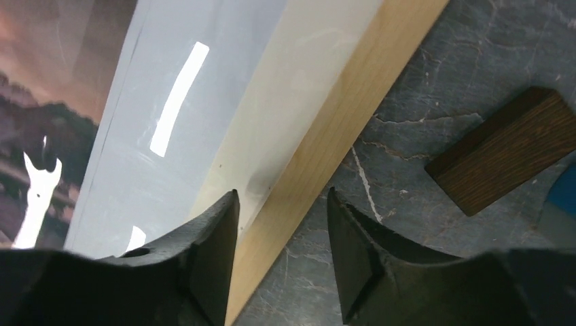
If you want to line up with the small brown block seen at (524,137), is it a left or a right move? right
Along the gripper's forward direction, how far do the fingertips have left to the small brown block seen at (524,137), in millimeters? 8 mm
